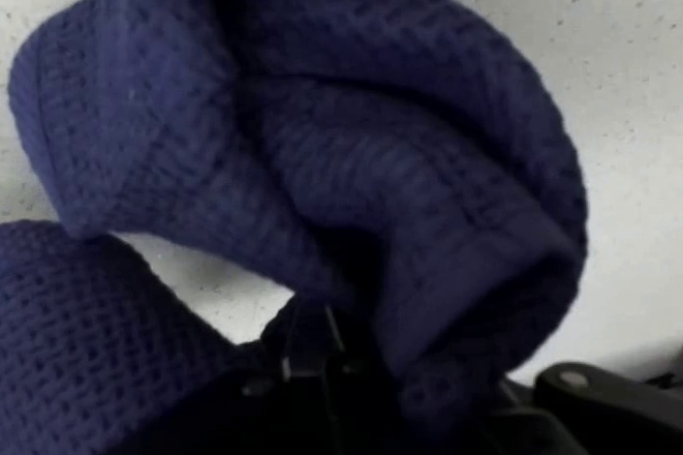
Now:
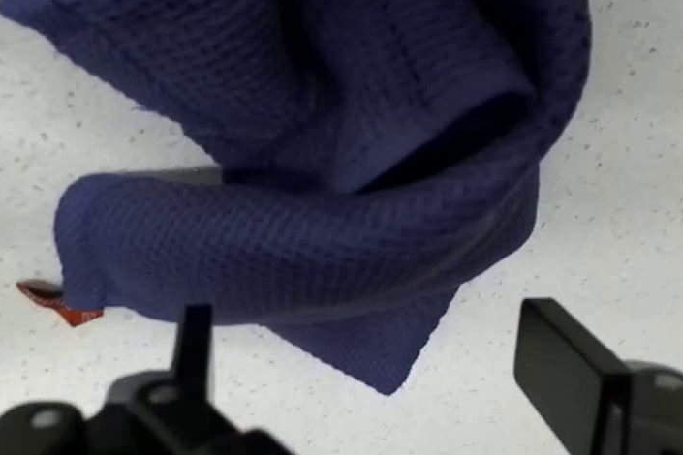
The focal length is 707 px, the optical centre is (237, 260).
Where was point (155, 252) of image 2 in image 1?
moved
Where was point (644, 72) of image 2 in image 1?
[570, 24]
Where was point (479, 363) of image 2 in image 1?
hidden
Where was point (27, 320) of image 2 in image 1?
hidden
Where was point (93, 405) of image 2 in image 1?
hidden
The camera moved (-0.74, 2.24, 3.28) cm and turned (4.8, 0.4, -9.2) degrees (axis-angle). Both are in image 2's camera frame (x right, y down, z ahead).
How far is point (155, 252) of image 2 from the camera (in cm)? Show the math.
In image 1: it moved, so can't triangulate
Depth ≈ 21.3 cm
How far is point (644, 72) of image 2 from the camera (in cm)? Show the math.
In image 1: (570, 24)
Lens distortion: small
Without the rotation = (570, 24) rotated by (-4.8, -0.4, 9.2) degrees = (585, 143)
Shift in y = 143 - 72 = 71 px
Pixels from centre = 143 - 260 = -117 px
Depth = (focal length * move down - pixels from centre * move ahead) / shift = (707 * 2.24 - (-117) * 3.28) / 71 = (1583.68 - (-383.76)) / 71 = 1967.44 / 71 = 27.7 cm
